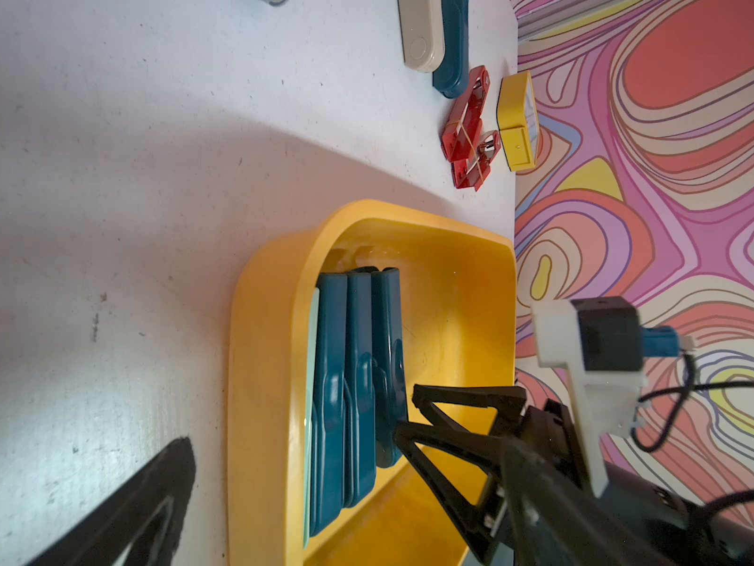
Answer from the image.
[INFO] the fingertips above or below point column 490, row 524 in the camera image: above
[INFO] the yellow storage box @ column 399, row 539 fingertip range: 0.217 m
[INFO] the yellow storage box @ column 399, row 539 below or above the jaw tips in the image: below
